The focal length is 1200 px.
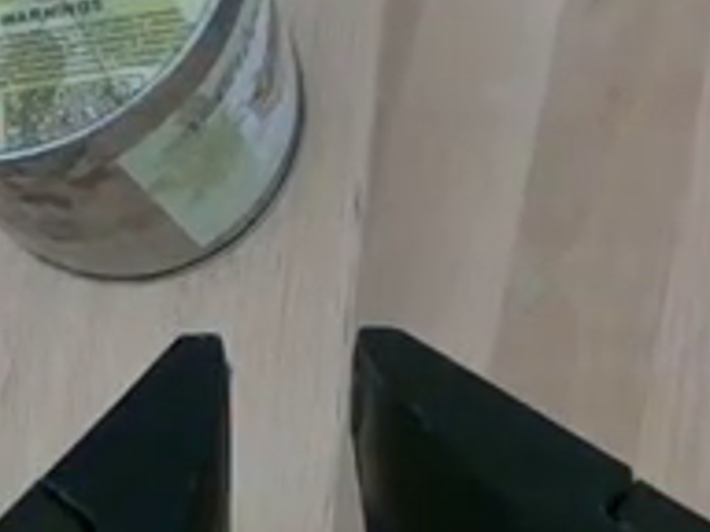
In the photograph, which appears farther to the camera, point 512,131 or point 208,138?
point 512,131

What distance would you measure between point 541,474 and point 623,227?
0.329 metres

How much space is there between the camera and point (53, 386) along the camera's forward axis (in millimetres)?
248

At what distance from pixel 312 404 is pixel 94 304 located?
0.166 feet

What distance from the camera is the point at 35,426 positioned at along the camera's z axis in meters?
0.247

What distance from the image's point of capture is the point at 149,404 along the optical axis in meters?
0.089

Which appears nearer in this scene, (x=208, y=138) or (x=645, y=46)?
(x=208, y=138)

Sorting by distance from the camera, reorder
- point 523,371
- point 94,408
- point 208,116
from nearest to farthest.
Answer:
1. point 208,116
2. point 94,408
3. point 523,371

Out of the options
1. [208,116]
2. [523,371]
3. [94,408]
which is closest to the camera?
[208,116]

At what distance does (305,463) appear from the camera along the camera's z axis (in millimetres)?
243

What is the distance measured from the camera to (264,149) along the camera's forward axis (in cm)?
22.9

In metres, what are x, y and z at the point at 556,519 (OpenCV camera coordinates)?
(0.011, 0.015, 0.073)

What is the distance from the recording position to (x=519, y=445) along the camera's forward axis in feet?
0.276

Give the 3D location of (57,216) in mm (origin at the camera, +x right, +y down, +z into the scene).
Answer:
(-51, -8, 199)

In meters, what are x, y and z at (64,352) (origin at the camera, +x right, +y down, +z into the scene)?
(-0.062, 0.019, 0.250)

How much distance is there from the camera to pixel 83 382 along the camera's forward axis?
248 mm

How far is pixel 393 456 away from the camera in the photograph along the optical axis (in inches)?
3.67

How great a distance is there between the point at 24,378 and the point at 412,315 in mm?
171

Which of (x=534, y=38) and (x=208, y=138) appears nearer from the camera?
(x=208, y=138)

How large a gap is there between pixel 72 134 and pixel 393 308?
236mm

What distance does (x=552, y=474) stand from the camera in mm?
79

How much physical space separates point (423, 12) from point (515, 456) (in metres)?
0.351
